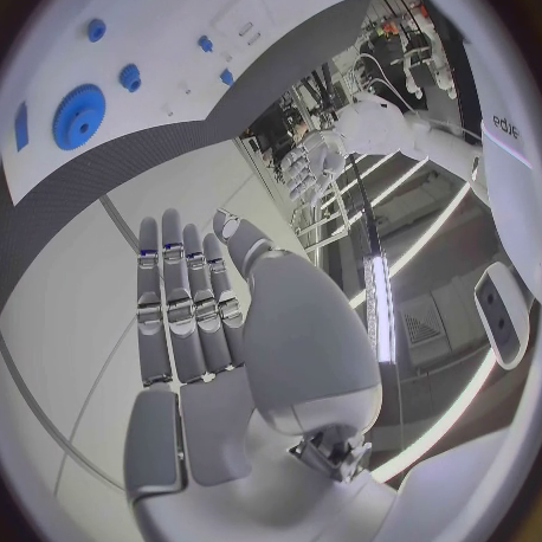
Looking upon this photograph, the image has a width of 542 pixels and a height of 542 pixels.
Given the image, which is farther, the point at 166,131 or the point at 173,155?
the point at 173,155

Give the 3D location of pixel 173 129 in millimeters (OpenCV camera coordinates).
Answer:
(-210, -250, 257)

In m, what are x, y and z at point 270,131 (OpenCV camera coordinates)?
(0.008, -1.322, 1.635)

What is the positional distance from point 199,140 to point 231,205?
92.1cm

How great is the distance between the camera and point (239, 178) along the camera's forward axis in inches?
52.11

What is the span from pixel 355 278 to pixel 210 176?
2433mm

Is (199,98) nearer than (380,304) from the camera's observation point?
Yes

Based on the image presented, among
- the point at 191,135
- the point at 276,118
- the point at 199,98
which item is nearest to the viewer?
the point at 199,98

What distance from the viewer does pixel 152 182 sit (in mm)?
829

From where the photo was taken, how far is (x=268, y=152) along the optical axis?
5.905 ft

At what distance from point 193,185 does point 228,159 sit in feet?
1.182

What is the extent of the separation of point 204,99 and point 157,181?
91.2 cm

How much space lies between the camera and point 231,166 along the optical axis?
1.244 meters

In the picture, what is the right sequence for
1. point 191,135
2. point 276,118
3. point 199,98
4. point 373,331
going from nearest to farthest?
point 199,98
point 191,135
point 373,331
point 276,118

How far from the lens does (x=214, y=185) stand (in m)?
1.205

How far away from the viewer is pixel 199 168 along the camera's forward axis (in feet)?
3.518

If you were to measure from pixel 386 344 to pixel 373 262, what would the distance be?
293 mm

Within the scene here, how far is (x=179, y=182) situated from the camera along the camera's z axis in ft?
3.245

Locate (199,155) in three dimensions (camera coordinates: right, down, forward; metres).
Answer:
(-0.545, -0.718, 1.040)

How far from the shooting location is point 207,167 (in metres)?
1.116

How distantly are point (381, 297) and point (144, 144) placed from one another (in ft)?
2.784

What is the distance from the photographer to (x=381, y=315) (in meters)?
0.554

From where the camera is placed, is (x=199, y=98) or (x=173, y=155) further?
(x=173, y=155)
